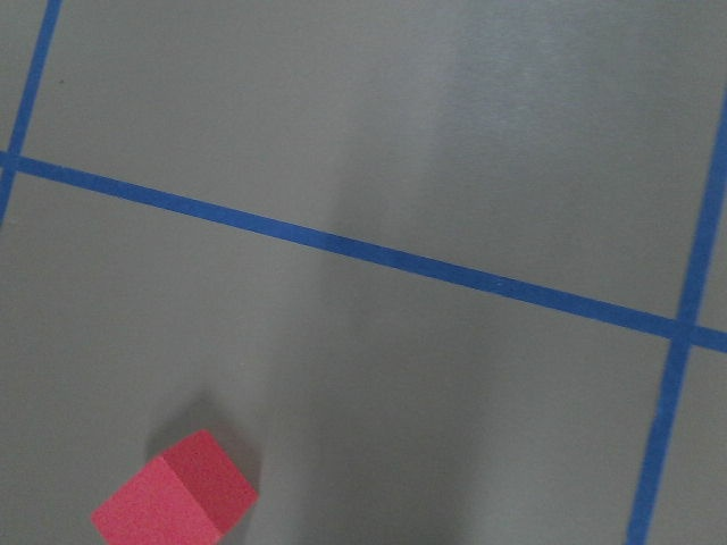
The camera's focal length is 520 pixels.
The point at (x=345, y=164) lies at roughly 311 mm from the camera.
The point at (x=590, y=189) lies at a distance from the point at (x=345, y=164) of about 139 mm.
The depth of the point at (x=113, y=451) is 324 mm.
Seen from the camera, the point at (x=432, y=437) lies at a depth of 296 mm.
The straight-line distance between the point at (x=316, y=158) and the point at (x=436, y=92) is 80 mm.
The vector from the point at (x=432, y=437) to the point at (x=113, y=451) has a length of 196 mm.
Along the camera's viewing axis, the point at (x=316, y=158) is 314 mm out.
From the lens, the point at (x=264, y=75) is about 321 mm away.
